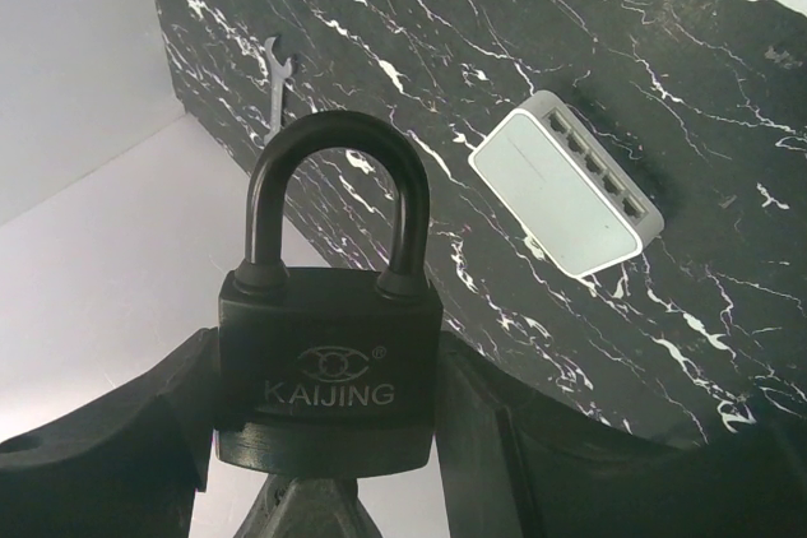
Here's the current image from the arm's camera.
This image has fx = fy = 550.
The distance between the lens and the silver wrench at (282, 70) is 51.6 cm.
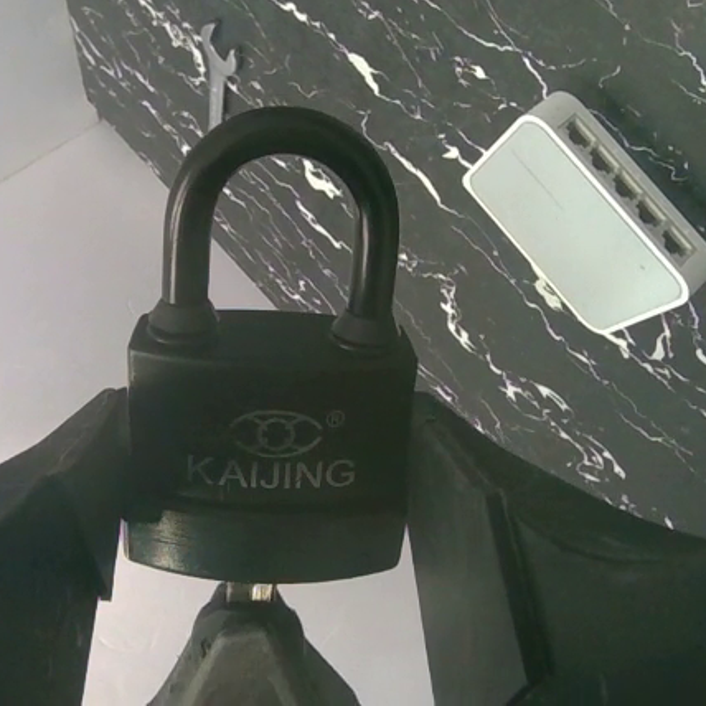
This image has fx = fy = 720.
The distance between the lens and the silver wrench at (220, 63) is 52.1 cm.
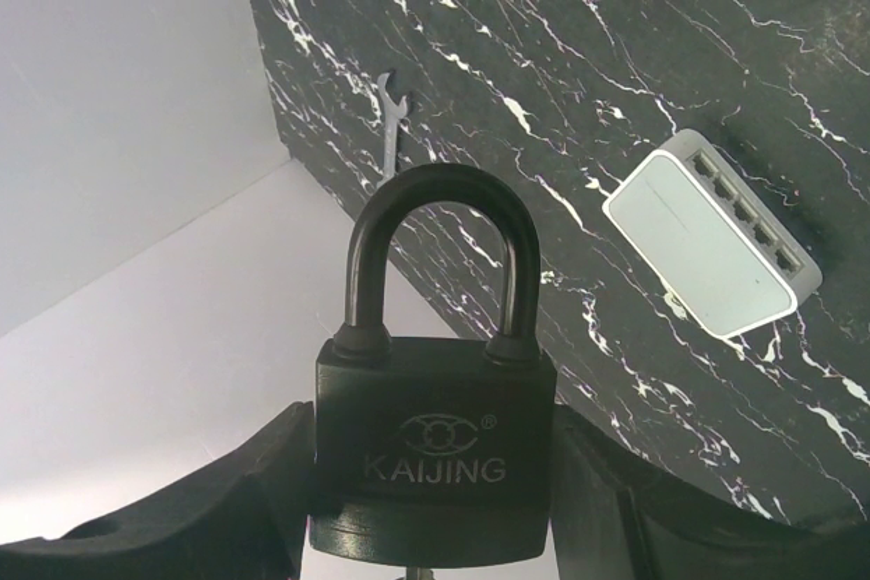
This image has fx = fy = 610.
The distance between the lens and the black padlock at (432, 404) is 12.7 cm.
